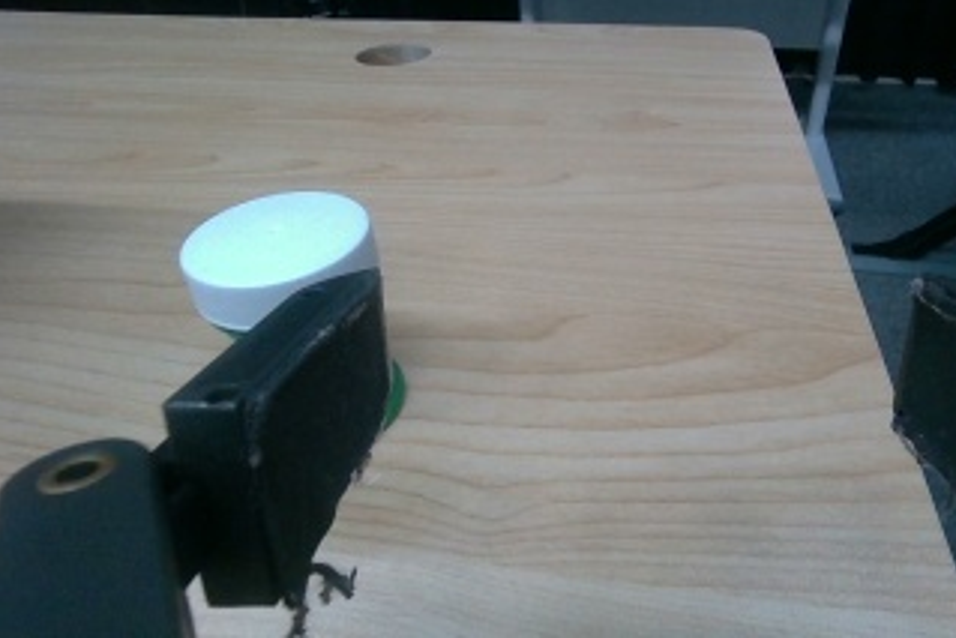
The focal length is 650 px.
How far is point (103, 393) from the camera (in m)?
0.181
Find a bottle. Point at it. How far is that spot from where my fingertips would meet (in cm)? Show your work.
Where the fingertips would meet: at (629, 316), depth ≈ 11.2 cm
Bottle: at (283, 262), depth ≈ 13.7 cm
Forward = object depth − fingertip depth = 13.7 − 11.2 = 2.5 cm
Right of the fingertips ≈ -7.1 cm
Down from the fingertips ≈ -1.0 cm
Straight-line distance = √(forward² + right² + down²) = √(2.5² + (-7.1)² + (-1.0)²) = 7.6 cm
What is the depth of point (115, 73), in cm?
40.9
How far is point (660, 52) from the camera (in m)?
0.436
